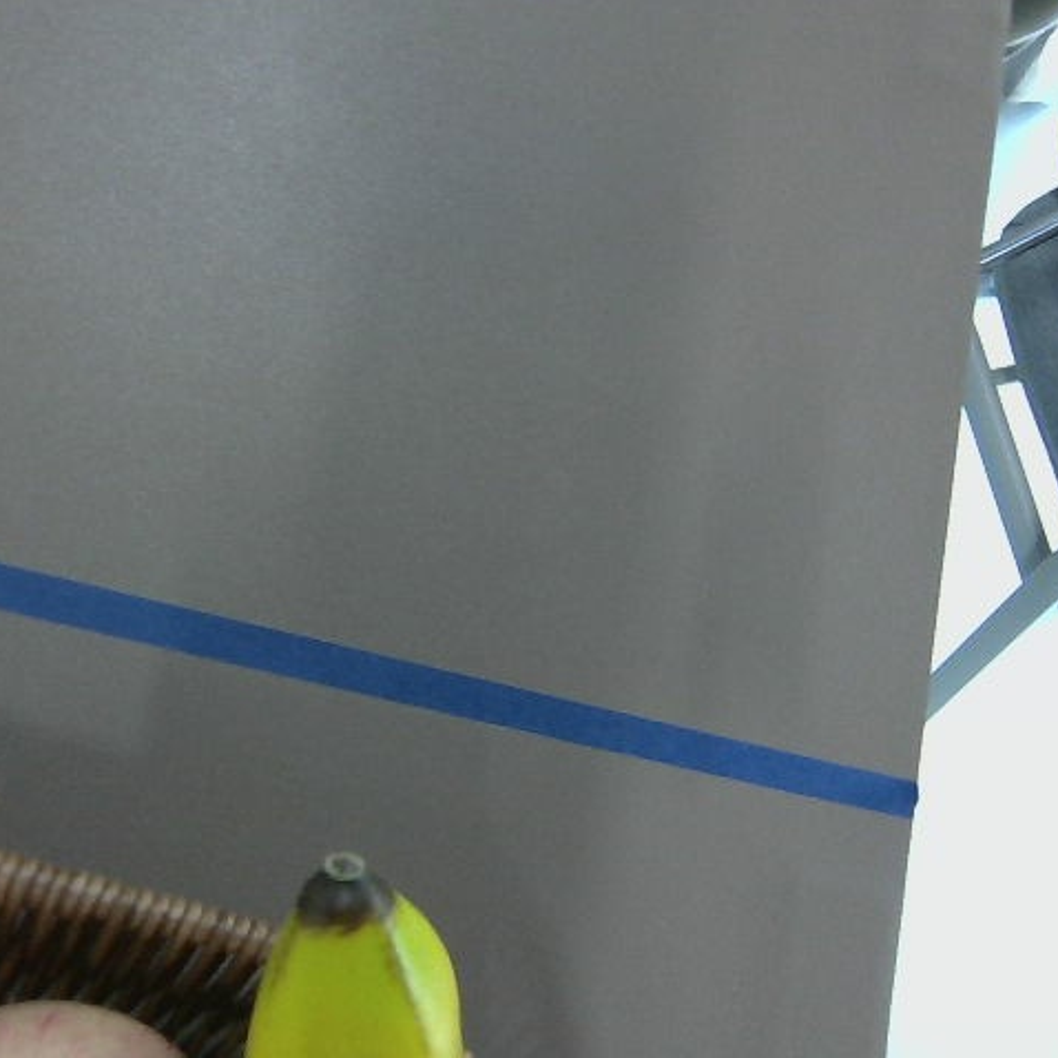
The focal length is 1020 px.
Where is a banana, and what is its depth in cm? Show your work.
Position in the image: (357, 974)
Opposite edges: (271, 955), (448, 955)
Apparent size = 448 - 271 = 177 px
True size ~ 2.9 cm
Distance from the camera = focal length * true size / apparent size = 1020 * 2.9 / 177 = 16.7 cm
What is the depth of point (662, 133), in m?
0.294
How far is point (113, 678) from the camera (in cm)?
23.5
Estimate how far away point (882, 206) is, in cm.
30.9
